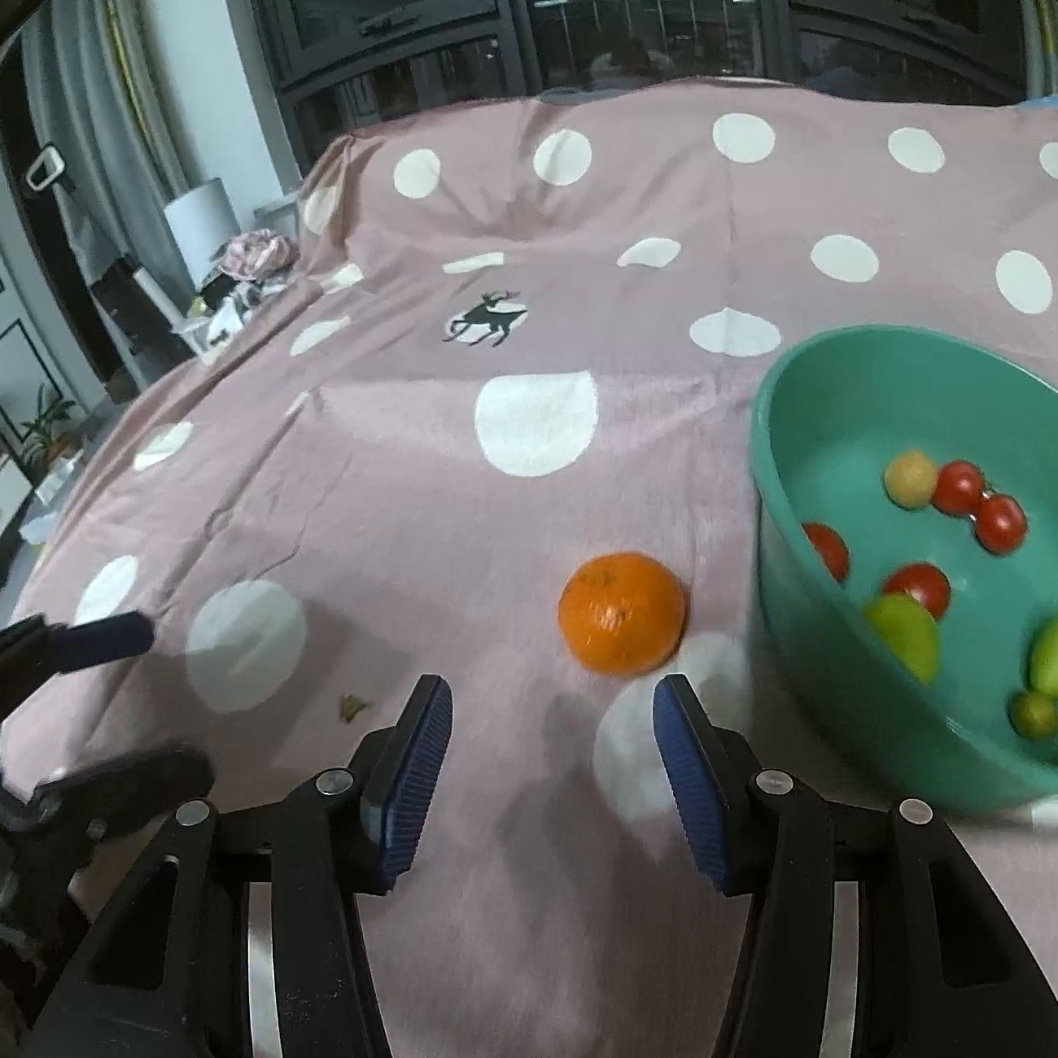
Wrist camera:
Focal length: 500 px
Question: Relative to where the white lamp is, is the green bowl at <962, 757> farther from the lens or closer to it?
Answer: closer

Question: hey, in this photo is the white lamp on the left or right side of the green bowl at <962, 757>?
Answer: left

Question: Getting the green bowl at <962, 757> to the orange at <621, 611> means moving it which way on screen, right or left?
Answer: left

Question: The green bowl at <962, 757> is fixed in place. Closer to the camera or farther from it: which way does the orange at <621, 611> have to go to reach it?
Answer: closer

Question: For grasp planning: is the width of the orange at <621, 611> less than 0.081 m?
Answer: Yes

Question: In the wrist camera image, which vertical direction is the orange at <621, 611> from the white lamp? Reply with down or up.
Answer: down

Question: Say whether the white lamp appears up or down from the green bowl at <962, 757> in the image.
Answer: up

